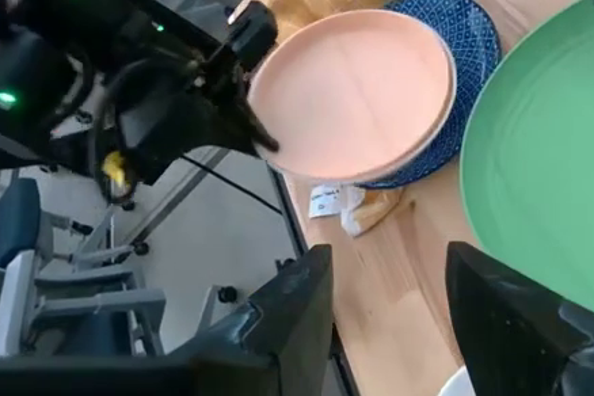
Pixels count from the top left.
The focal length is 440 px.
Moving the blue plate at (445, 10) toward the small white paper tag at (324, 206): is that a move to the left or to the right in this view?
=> Left.
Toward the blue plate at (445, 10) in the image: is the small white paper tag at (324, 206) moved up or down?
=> Up.
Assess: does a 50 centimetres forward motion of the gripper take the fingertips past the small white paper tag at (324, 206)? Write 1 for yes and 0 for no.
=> 1
